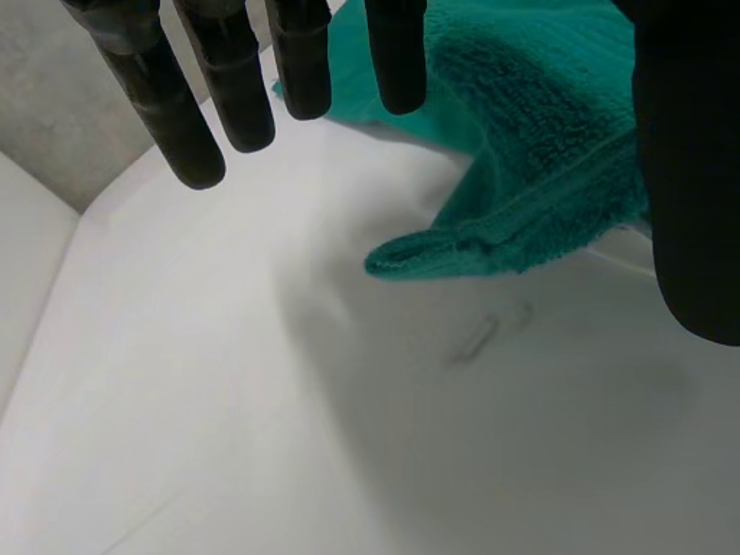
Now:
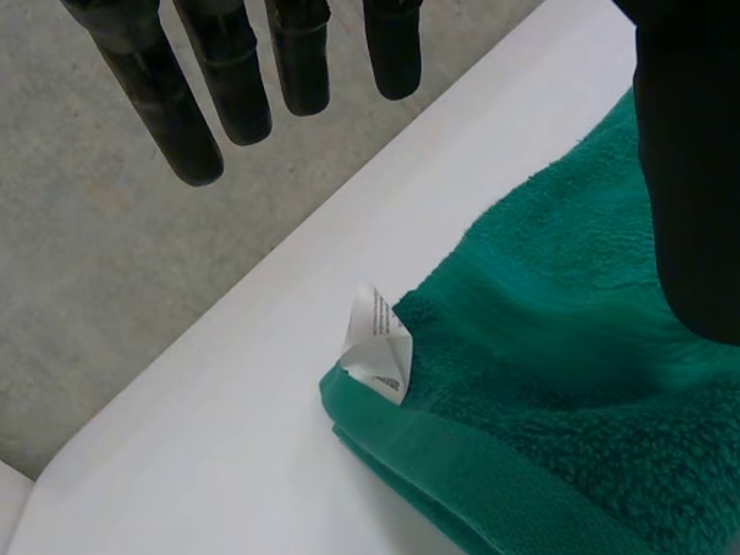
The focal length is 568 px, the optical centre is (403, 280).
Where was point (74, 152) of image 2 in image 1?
out of view
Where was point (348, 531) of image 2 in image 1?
[368, 165]
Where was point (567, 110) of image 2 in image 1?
out of view
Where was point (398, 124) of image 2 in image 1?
out of view
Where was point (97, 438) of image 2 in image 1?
[137, 175]
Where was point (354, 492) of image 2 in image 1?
[375, 143]
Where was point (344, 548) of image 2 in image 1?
[364, 174]
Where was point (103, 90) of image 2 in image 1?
out of view
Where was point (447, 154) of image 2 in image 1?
out of view
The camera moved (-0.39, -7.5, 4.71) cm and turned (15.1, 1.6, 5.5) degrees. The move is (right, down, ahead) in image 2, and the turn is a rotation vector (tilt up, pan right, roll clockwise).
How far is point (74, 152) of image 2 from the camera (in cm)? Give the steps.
Match in image 1: out of view, so can't triangulate
Depth by eye: about 53.4 cm
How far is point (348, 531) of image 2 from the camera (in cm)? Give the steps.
Match in image 1: (368, 165)
Lens distortion: small
Corrected for the turn = (368, 165) rotated by (-15.1, -1.6, -5.5) degrees = (349, 321)
Shift in y = 321 - 531 = -210 px
Pixels from centre = 321 - 280 = 41 px
Depth = (focal length * move down - pixels from centre * move ahead) / shift = (568 * (-7.5) - 41 * 4.71) / (-210) = (-4260 - 193.11) / (-210) = -4453.11 / (-210) = 21.2 cm
